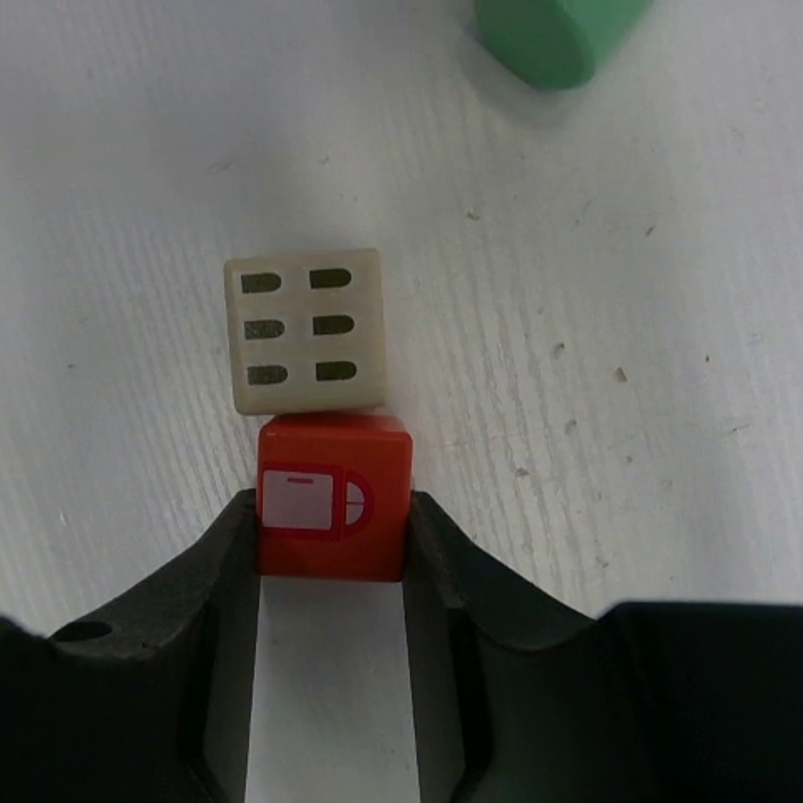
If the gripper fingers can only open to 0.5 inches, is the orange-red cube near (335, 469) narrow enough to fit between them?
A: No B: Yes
A
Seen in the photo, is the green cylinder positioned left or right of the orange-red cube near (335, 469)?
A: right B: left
A
